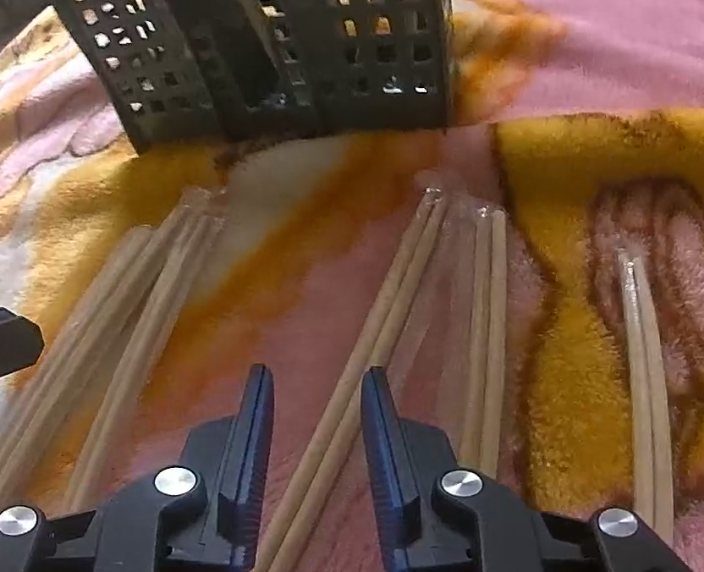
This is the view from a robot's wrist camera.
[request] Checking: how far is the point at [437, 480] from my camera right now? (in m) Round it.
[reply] 0.08 m.
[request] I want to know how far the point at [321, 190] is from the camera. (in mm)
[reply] 208 mm.
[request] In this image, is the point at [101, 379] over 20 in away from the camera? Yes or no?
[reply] No.
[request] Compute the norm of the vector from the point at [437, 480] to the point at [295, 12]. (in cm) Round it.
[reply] 18 cm.
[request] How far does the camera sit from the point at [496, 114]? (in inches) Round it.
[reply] 9 in.
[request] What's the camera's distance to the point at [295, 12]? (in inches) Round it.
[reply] 7 in.
